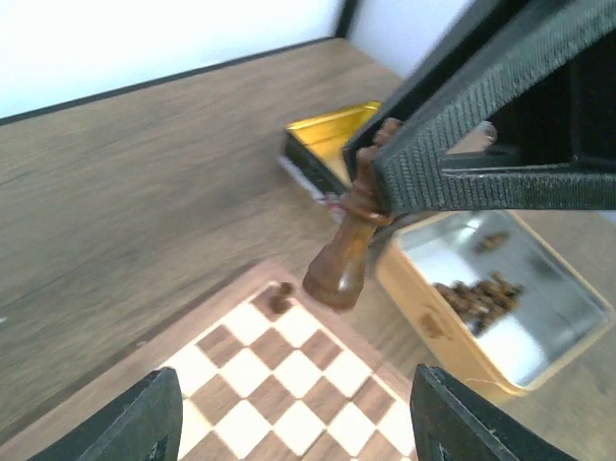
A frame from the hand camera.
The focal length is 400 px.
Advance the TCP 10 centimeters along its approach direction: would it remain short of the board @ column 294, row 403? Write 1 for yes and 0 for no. 1
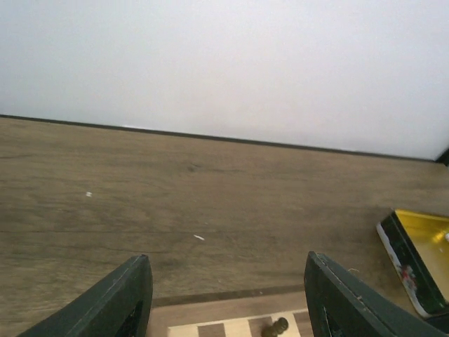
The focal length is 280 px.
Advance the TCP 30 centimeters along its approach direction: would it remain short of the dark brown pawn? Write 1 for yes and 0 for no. 0
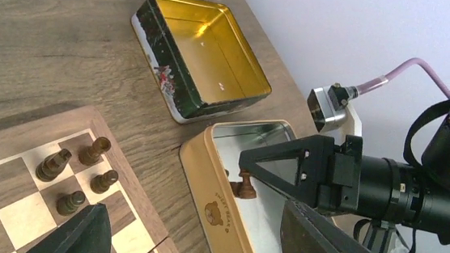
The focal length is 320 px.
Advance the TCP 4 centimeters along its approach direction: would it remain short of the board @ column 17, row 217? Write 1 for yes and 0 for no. 1
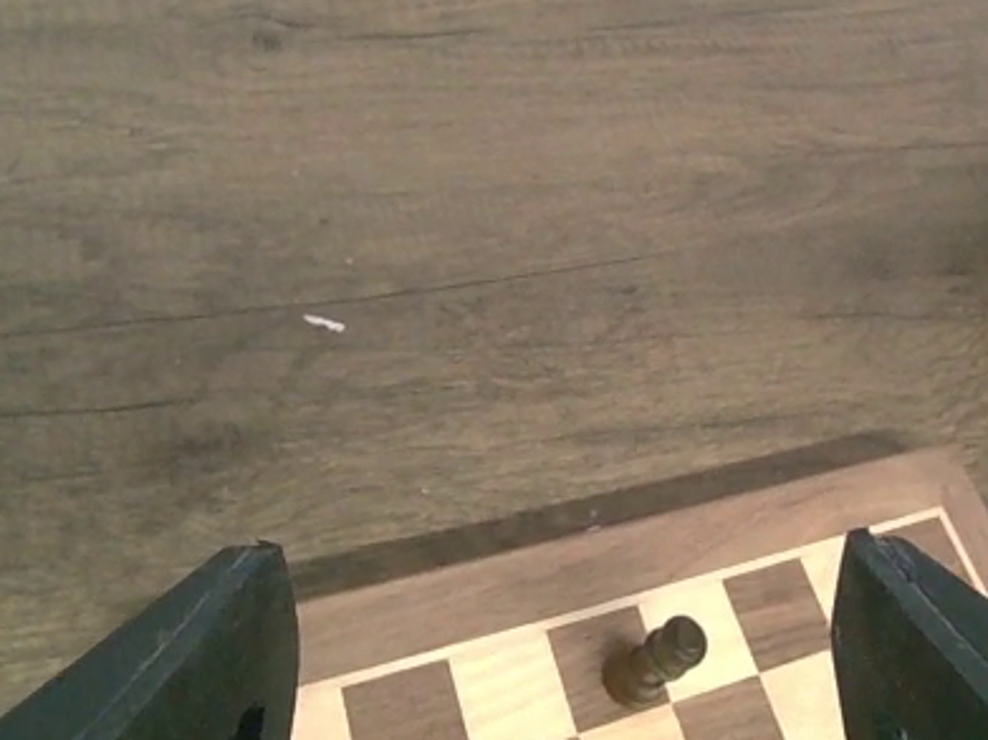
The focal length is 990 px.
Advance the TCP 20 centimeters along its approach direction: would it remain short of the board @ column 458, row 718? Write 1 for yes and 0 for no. 0
